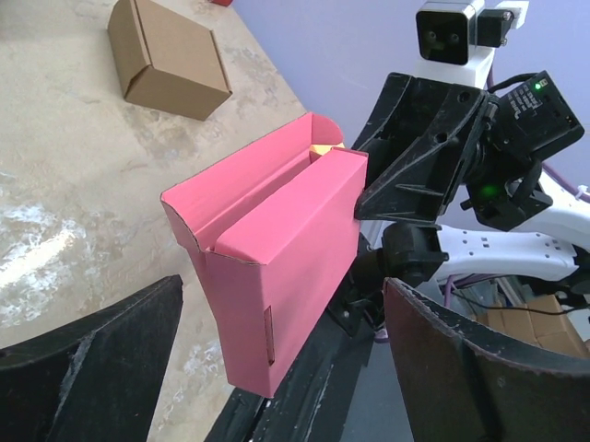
(1) I'd like to know the distance between the spot at pixel (440, 125) and the spot at pixel (82, 261).
1. 6.4 inches 2. 11.9 inches
Solution: 2
(2) Is the paper box at (277, 249) farther from the camera than the spot at pixel (378, 321)?
1. No 2. Yes
Solution: 1
(3) Who is nearer to the camera, the spot at pixel (407, 184) or the spot at pixel (253, 133)?
1. the spot at pixel (253, 133) 2. the spot at pixel (407, 184)
Solution: 2
(4) please estimate depth for the spot at pixel (385, 202)
1. 2.4 inches 2. 9.5 inches 3. 4.7 inches
Solution: 2
(5) Tell me the distance from the viewpoint to the spot at pixel (82, 261).
1. 55.0 inches 2. 11.8 inches 3. 19.8 inches 4. 33.0 inches
Solution: 2
(6) Give me the direct distance from the spot at pixel (253, 133) to the paper box at (277, 249).
1. 9.6 inches 2. 17.5 inches
Solution: 2
(7) Determine the distance from the spot at pixel (378, 321) to the spot at pixel (407, 184).
1. 24.7 inches 2. 14.5 inches
Solution: 2
(8) Estimate depth: the spot at pixel (440, 125).
1. 4.6 inches 2. 6.6 inches 3. 9.6 inches 4. 3.1 inches
Solution: 3
